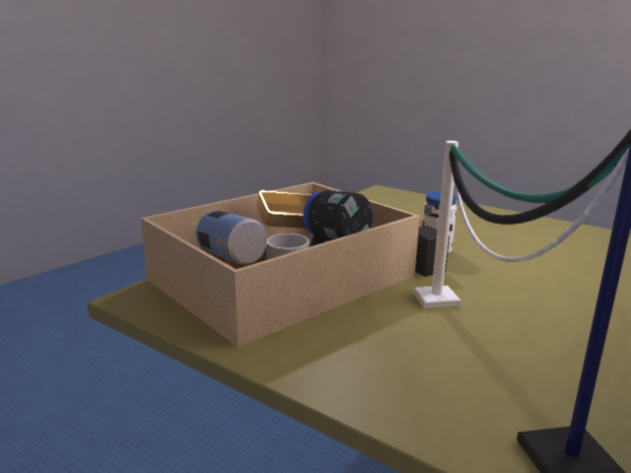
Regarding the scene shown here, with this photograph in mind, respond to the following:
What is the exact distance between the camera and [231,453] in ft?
5.958

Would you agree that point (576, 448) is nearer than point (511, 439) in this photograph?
Yes

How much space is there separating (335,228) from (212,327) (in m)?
0.260

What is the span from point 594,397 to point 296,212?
60.2 centimetres

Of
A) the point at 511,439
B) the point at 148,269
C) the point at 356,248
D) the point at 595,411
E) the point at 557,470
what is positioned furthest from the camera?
the point at 148,269

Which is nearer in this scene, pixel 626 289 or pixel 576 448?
pixel 576 448

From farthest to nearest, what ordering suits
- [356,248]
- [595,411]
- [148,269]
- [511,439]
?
1. [148,269]
2. [356,248]
3. [595,411]
4. [511,439]

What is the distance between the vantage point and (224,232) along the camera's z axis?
2.861 ft

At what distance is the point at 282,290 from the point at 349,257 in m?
0.141

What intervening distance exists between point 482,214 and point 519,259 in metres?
0.104

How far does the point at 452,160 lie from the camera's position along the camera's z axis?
85.7 cm

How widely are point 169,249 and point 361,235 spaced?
1.048 ft

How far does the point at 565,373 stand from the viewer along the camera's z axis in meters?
0.761

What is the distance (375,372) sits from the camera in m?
0.756

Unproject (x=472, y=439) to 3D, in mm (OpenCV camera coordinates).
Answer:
(180, 232, 637)

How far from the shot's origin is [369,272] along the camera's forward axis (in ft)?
3.170

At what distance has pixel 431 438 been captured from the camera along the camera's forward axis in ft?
2.091

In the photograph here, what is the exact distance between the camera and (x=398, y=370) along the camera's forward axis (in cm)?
76.4

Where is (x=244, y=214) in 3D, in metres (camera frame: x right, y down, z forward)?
(-0.144, -0.045, 1.120)

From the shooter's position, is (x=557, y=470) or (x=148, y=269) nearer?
(x=557, y=470)

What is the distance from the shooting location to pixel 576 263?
112.5 centimetres

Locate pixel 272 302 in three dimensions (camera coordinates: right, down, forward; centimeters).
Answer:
(-6.4, 9.8, 83.3)

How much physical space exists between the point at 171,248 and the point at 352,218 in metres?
0.307
